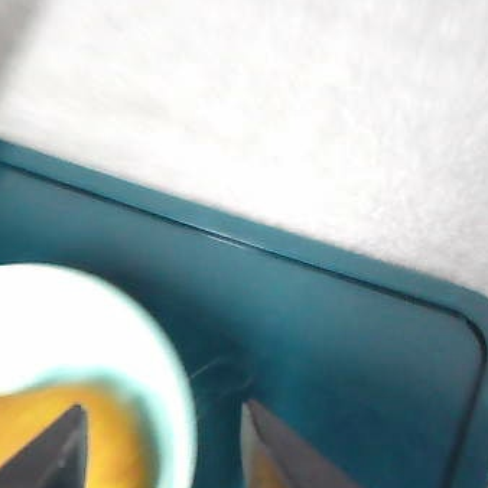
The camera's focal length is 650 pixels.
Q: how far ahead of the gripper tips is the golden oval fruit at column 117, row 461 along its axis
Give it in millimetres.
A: 74 mm
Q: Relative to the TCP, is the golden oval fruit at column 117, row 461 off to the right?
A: nope
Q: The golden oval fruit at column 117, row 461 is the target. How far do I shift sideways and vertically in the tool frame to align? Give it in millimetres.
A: 15 mm left and 65 mm down
